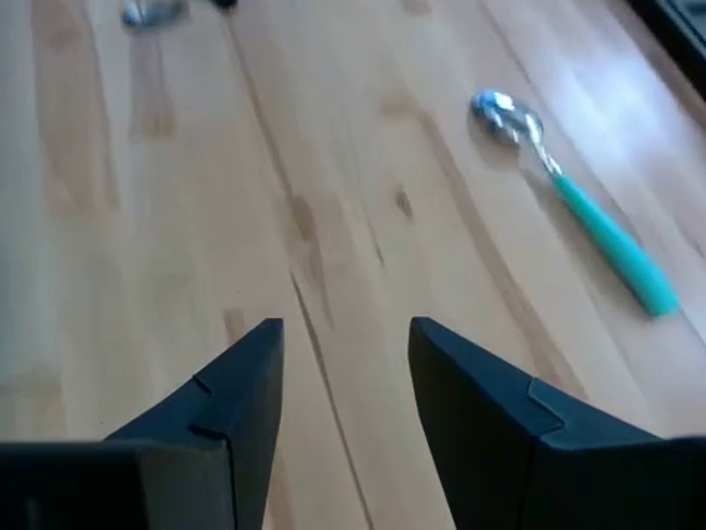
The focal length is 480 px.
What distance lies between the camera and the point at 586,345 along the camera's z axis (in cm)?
29.4

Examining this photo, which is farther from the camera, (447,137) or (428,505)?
(447,137)

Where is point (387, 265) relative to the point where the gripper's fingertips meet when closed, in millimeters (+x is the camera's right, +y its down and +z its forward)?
(19, -18, 184)

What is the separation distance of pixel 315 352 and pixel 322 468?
59mm

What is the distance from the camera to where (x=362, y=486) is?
239 mm

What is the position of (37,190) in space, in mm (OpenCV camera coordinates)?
(-190, -45, 273)

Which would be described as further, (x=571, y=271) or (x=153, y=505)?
(x=571, y=271)

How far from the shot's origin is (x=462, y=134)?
0.347m

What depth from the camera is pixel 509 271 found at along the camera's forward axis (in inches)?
12.05

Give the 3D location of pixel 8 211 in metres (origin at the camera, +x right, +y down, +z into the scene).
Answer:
(-0.203, -0.032, 0.265)

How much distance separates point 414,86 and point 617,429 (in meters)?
0.332

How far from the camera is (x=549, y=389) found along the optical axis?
0.250ft

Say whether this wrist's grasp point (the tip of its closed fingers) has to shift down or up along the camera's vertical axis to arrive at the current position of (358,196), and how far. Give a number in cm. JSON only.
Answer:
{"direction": "up", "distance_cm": 6.3}

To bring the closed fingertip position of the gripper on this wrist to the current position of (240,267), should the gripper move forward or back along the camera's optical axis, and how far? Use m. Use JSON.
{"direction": "forward", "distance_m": 0.166}

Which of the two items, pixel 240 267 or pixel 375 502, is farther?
pixel 240 267

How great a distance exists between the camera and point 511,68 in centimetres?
38.5

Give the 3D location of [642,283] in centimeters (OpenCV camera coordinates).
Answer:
(17.6, 1.1, 30.7)

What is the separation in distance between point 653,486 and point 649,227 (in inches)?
13.54

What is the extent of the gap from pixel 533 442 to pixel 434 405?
0.103 feet

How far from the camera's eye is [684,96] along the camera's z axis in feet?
1.325

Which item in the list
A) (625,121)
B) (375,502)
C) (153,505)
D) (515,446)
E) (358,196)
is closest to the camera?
(153,505)

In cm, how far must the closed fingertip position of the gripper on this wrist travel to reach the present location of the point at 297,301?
16.7

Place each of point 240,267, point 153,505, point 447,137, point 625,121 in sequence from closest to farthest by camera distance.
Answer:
point 153,505 → point 240,267 → point 447,137 → point 625,121

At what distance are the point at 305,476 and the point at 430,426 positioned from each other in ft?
0.536

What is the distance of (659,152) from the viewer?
0.372m

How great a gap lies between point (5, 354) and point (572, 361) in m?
0.312

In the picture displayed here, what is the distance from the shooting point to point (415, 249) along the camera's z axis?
0.301 metres
